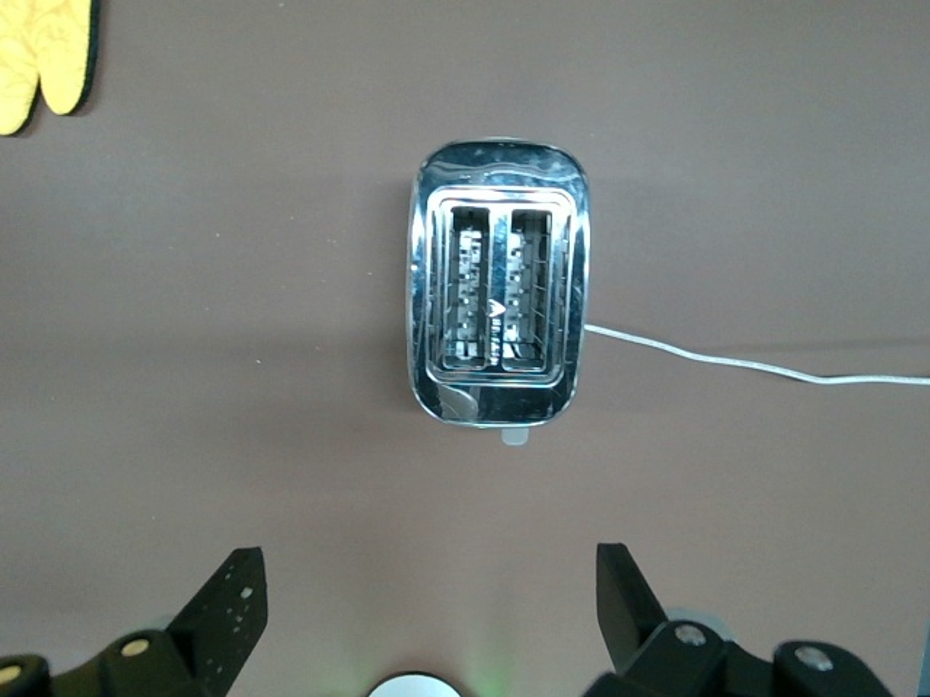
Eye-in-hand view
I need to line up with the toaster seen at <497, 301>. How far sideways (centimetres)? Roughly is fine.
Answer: The lateral move that lines the hand up with the toaster seen at <497, 301> is 4 cm to the right.
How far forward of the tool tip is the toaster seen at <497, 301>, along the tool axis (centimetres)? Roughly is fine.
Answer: Projected onto the approach axis, the distance from the fingertips to the toaster seen at <497, 301> comes to 33 cm.
